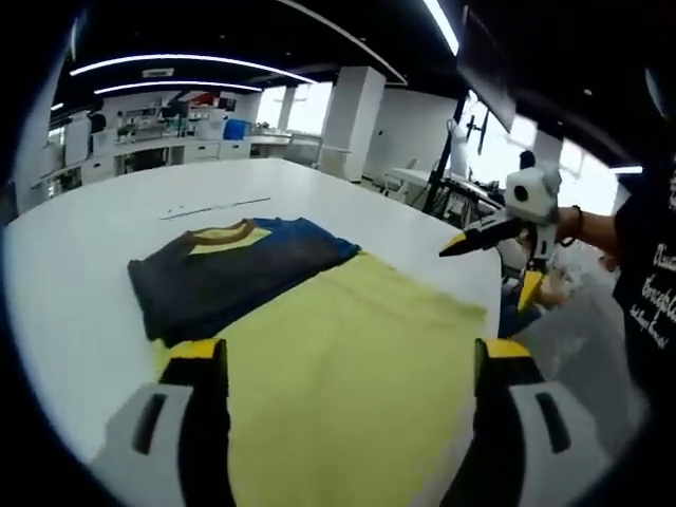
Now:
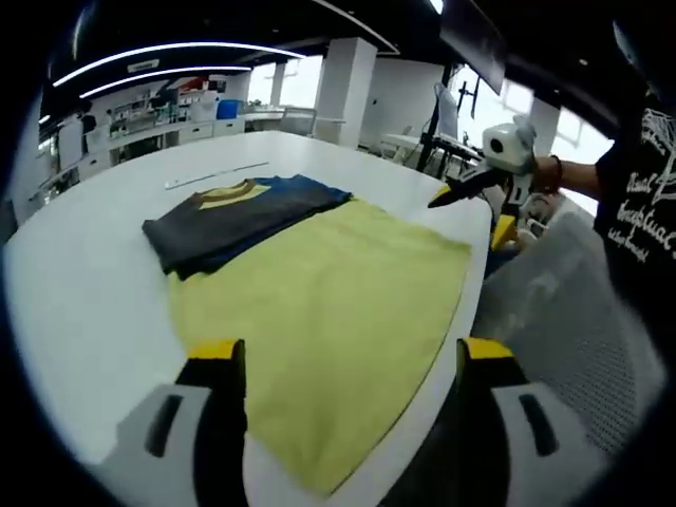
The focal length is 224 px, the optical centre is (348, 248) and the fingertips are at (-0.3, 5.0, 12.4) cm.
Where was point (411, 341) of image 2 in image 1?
[423, 426]
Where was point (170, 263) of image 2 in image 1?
[154, 327]
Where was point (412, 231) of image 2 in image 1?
[424, 295]
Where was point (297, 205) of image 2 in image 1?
[299, 261]
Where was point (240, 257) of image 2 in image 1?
[234, 325]
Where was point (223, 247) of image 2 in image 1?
[215, 313]
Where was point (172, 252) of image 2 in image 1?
[157, 313]
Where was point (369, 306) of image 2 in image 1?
[378, 394]
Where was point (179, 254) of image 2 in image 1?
[164, 315]
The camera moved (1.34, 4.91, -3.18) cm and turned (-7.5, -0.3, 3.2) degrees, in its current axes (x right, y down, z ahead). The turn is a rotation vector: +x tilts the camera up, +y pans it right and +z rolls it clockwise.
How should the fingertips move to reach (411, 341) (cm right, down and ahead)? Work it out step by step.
In image 1: (423, 426)
Lens distortion: too large to triangulate
Depth ≈ 18.8 cm
Right of the camera ≈ 5.8 cm
Down from the camera ≈ 8.6 cm
From the fingertips = (right, down, depth) − fingertips = (5.8, 8.6, 18.8) − (-0.3, 5.0, 12.4) = (6.1, 3.6, 6.4) cm
Would closing now pinch that exact spot? no
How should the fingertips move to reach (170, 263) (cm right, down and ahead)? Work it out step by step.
In image 1: (154, 327)
Lens distortion: too large to triangulate
Depth ≈ 18.9 cm
Right of the camera ≈ -19.6 cm
Down from the camera ≈ 1.6 cm
From the fingertips = (right, down, depth) − fingertips = (-19.6, 1.6, 18.9) − (-0.3, 5.0, 12.4) = (-19.3, -3.4, 6.5) cm
Would closing now pinch that exact spot? no
